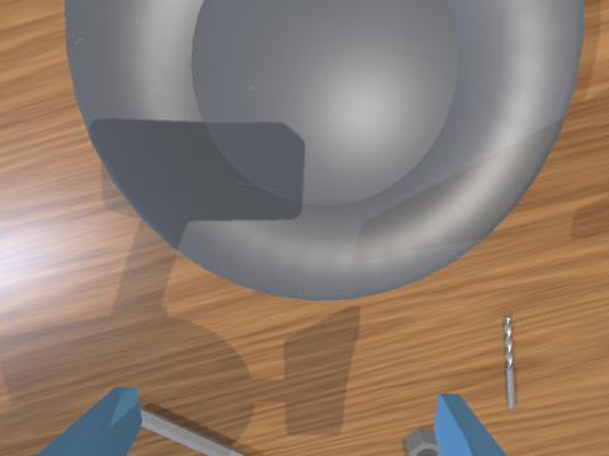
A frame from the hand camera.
For the nut located at <420, 442> and the plate located at <324, 128>, which is farther from the camera? Use a full sentence.

Between the nut located at <420, 442> and the plate located at <324, 128>, the greater distance from the camera belongs to the nut.

Between the nut located at <420, 442> and the plate located at <324, 128>, what's the distance? Use a full sentence.

Between the nut located at <420, 442> and the plate located at <324, 128>, the distance is 18 cm.

Please report the distance between the lens and point <118, 180>. Use a full sentence.

The z-distance from the camera to point <118, 180> is 14 cm.

Calculate the distance from point <118, 180> to point <278, 156>. Use a full sentence.

The straight-line distance between point <118, 180> and point <278, 156> is 7 cm.

delta depth point <490, 343> vs point <70, 133>? Use a full sentence.

The range offset of point <490, 343> beyond point <70, 133> is 3 cm.

Not the pixel distance, the real one: how far is point <17, 38> from point <349, 390>? Use a full sentence.

The Euclidean distance from point <17, 38> to point <349, 390> measures 23 cm.

distance from camera to point <349, 390>? Use a full sentence.

The distance between the lens and point <349, 390> is 19 cm.

Tell me the distance from the camera to point <124, 362>. Use a full sentence.

The depth of point <124, 362> is 19 cm.

